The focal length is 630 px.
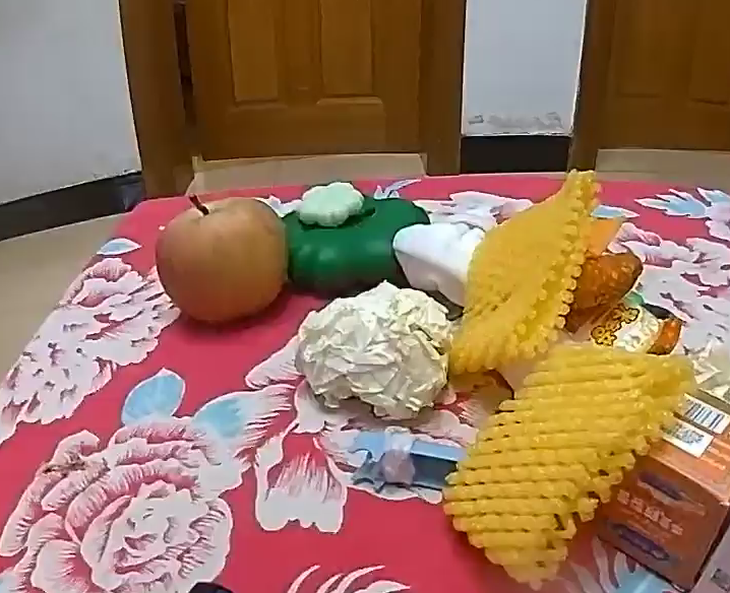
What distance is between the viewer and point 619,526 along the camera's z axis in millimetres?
184

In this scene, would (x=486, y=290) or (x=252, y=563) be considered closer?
(x=252, y=563)

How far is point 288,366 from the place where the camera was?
299 mm

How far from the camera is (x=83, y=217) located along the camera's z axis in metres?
1.926

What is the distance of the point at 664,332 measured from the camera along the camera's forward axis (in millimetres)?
251

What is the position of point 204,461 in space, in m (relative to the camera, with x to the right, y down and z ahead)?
(-0.069, 0.066, 0.250)

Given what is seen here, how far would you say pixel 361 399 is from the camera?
0.248m

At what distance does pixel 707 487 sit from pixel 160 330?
0.284m

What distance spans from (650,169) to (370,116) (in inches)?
37.96

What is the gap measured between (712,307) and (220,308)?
26.9 centimetres

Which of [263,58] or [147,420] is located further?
[263,58]

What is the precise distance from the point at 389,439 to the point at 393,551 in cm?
4.2

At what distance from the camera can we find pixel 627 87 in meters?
2.014

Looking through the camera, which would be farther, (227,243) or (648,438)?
(227,243)

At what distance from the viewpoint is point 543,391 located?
0.191m

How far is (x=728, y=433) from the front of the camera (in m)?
0.167

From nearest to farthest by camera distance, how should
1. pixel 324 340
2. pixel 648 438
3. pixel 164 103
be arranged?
pixel 648 438, pixel 324 340, pixel 164 103

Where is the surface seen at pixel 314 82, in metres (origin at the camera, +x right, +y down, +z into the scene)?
(-0.192, -0.717, 2.018)

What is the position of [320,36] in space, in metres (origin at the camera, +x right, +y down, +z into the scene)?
(-0.179, -0.854, 1.930)

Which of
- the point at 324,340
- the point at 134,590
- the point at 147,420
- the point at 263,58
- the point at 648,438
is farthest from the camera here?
the point at 263,58

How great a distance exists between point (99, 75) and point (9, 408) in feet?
5.576

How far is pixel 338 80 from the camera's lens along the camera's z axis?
2.006 m

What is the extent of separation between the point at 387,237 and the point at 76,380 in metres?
0.187
